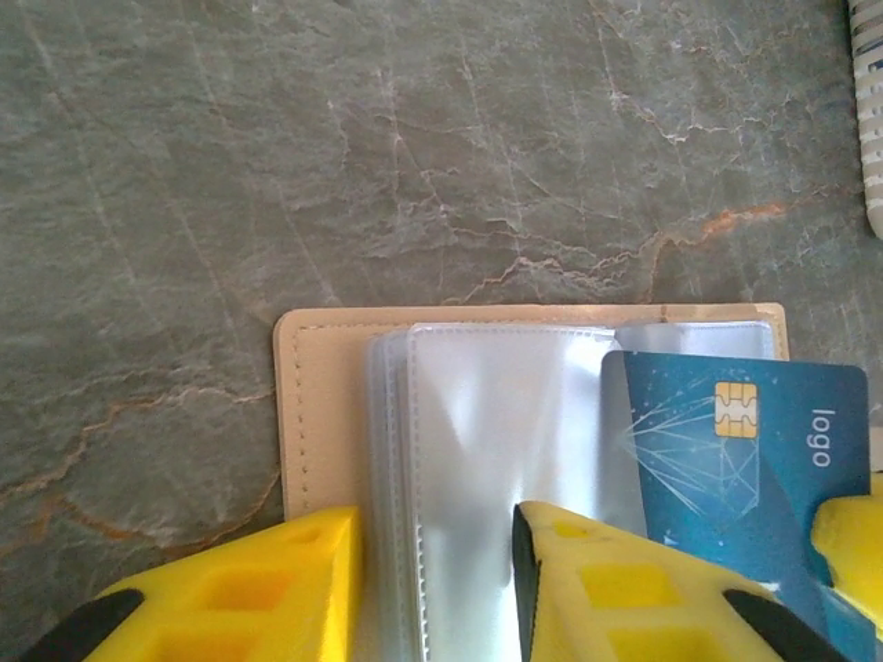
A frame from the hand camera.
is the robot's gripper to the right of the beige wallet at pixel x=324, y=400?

yep

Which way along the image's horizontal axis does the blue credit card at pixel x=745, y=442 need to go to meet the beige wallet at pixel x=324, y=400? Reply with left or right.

left

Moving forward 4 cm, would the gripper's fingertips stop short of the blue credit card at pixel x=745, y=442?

nope

